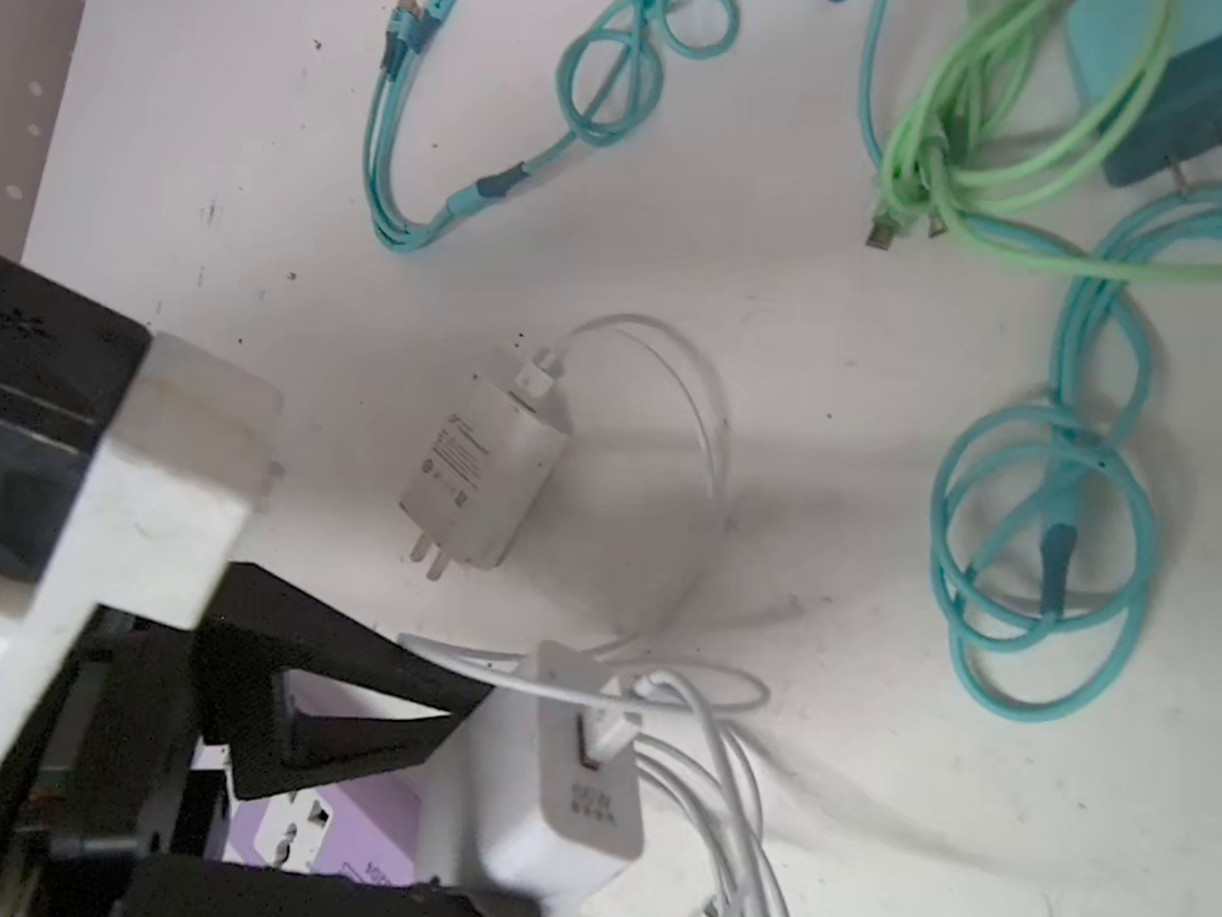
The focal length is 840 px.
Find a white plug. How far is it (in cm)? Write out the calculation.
Position in the image: (485, 465)
Edge pixels: (433, 441), (534, 498)
Size in the image = √((534 - 433)² + (498 - 441)²) = 116 px
True size ≈ 4.4 cm
Distance from the camera = focal length · true size / size in the image = 840 · 4.4 / 116 = 31.9 cm
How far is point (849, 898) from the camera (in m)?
0.243
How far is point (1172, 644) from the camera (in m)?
0.215
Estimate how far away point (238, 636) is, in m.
0.189
